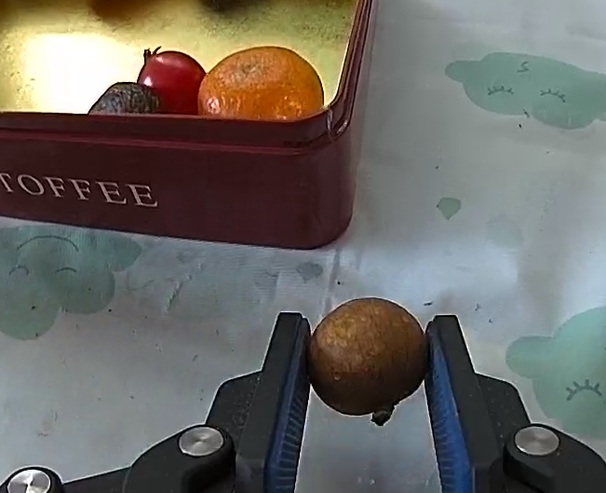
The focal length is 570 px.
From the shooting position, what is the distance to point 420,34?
233mm

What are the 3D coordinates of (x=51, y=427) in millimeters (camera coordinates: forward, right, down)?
(146, -72, 52)

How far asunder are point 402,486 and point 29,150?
5.44 inches

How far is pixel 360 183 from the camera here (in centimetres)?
18.7

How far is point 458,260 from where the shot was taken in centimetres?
16.8

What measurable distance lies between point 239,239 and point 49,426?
0.265 ft

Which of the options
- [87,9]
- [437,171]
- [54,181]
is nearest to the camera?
[54,181]

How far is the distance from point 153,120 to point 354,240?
7.1cm

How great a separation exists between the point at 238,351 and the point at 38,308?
67 millimetres

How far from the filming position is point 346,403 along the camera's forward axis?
0.11m

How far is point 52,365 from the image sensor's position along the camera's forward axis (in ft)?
0.51

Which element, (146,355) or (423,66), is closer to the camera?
(146,355)

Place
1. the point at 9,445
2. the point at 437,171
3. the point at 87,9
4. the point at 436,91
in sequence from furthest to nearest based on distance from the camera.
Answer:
the point at 87,9, the point at 436,91, the point at 437,171, the point at 9,445

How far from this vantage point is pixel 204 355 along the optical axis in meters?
0.16

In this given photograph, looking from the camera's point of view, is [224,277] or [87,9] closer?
[224,277]

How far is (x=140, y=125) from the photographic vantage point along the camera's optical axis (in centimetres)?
14.1

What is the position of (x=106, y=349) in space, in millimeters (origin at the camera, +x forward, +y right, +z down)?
(159, -57, 30)

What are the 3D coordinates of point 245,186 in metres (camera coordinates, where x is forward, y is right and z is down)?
(0.155, -0.016, -0.016)

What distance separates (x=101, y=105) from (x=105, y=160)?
1.23 inches

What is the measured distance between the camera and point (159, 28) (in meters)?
0.25

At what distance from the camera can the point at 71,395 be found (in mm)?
151

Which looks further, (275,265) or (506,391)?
(275,265)

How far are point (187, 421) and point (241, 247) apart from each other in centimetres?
5.6
